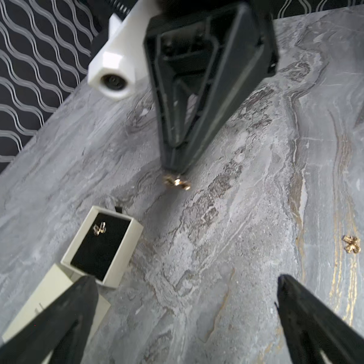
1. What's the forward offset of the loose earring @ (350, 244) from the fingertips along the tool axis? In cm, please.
Roughly 8.6 cm ahead of the tips.
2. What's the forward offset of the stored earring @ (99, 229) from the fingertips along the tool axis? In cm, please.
Roughly 15.0 cm ahead of the tips.
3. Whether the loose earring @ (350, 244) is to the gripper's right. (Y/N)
Y
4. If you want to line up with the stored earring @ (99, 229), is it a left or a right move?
Left, I think.
